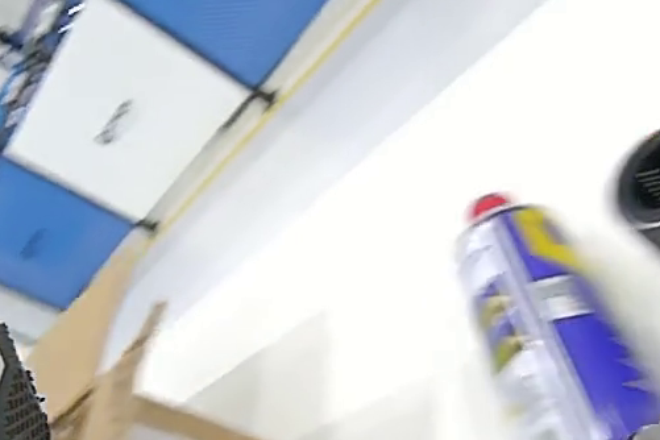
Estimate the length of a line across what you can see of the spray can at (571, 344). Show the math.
Real size ≈ 6.0 cm
Edge pixels: (493, 375), (617, 327)
Apparent size = √((617 - 493)² + (375 - 327)²) = 133 px
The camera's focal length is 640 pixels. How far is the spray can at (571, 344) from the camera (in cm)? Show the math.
Distance = focal length × real size / apparent size = 640 × 6.0 / 133 = 28.9 cm
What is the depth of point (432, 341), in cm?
43.5
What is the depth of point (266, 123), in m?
3.589
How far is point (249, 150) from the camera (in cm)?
359.7
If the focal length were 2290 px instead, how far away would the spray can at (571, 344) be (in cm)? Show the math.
Distance = focal length × real size / apparent size = 2290 × 6.0 / 133 = 103.3 cm
